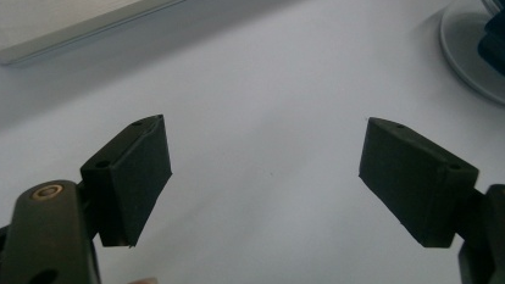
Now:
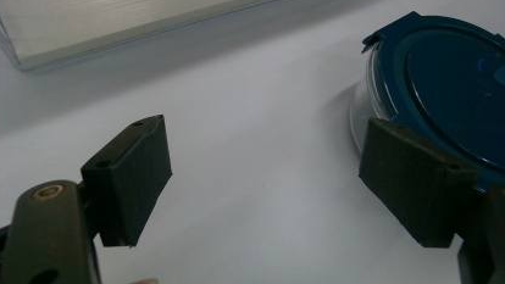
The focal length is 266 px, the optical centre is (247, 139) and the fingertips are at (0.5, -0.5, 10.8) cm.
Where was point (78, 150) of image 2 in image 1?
[73, 146]
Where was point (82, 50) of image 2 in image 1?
[65, 38]
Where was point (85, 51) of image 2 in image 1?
[69, 39]
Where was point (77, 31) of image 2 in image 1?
[57, 17]
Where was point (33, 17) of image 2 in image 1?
[7, 5]
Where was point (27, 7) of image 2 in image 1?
out of view
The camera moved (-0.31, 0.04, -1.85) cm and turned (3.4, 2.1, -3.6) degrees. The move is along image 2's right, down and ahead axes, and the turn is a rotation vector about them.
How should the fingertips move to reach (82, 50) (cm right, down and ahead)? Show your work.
In image 1: (65, 38)
Lens distortion: small
With the camera's turn undone = (65, 38) rotated by (-3.4, -2.1, 3.6) degrees = (61, 42)
Shift in x = 61 - 82 = -21 px
Pixels from centre = 61 - 247 = -186 px
Depth = (focal length · move right - pixels from centre · move ahead) / shift = (266 · (-0.31) - (-186) · (-1.85)) / (-21) = (-82.46 - 344.1) / (-21) = -426.56 / (-21) = 20.3 cm
Right of the camera ≈ -12.8 cm
Down from the camera ≈ -6.9 cm
Offset = (right, down, depth) - fingertips = (-12.8, -6.9, 20.3) - (0.5, -0.5, 10.8) = (-13.3, -6.4, 9.5) cm
Between the fingers? no
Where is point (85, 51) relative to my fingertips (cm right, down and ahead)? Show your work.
In image 1: (69, 39)
Lens distortion: small
With the camera's turn undone = (69, 39) rotated by (-3.4, -2.1, 3.6) degrees = (65, 43)
Shift in x = 65 - 85 = -20 px
Pixels from centre = 65 - 247 = -182 px
Depth = (focal length · move right - pixels from centre · move ahead) / shift = (266 · (-0.31) - (-182) · (-1.85)) / (-20) = (-82.46 - 336.7) / (-20) = -419.16 / (-20) = 21.0 cm
Right of the camera = (x - centre x) · depth / focal length = (85 - 247) · 21.0 / 266 = -12.8 cm
Down from the camera = (y - centre y) · depth / focal length = (51 - 139) · 21.0 / 266 = -6.9 cm
Offset = (right, down, depth) - fingertips = (-12.8, -6.9, 21.0) - (0.5, -0.5, 10.8) = (-13.3, -6.4, 10.2) cm
Between the fingers? no
